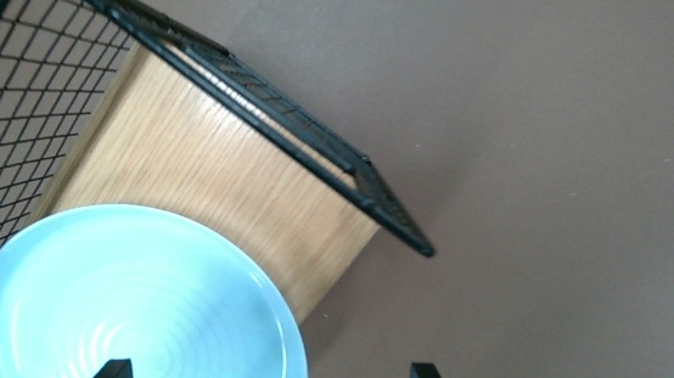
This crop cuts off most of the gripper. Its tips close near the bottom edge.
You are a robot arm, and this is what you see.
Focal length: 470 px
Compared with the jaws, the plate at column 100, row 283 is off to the left.
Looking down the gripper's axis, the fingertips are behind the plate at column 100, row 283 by 3.5 in.
